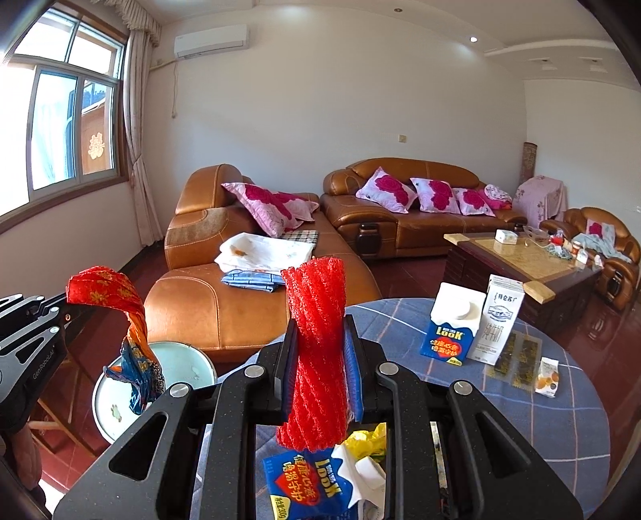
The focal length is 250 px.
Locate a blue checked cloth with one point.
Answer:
[541, 421]

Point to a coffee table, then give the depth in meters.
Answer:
[516,259], 1.028 meters

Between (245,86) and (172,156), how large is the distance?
105.9 centimetres

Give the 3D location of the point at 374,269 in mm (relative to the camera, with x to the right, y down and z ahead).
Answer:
(444, 50, 1887)

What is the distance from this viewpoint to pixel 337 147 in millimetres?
2442

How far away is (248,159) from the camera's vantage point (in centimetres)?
233.2

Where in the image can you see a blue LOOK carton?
(305, 489)

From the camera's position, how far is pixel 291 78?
205.8 cm

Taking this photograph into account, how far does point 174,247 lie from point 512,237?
6.407 feet

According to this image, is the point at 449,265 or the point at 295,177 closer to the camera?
the point at 449,265

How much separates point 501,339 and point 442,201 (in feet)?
7.228

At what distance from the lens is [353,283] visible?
0.955 m

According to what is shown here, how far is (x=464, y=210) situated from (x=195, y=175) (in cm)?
240.4

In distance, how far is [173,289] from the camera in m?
0.905

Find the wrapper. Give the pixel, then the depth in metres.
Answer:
(120,292), 0.151 metres

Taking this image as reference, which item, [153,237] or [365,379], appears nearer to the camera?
[365,379]

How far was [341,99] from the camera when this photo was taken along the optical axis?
223.7 centimetres

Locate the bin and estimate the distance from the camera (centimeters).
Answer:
(180, 359), 36.3 centimeters

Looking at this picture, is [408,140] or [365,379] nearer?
[365,379]

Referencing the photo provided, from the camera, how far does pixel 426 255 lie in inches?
79.75

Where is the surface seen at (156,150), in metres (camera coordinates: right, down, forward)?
(-1.712, -1.202, 2.039)

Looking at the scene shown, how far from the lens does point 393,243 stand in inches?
75.05

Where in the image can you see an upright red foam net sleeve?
[316, 351]
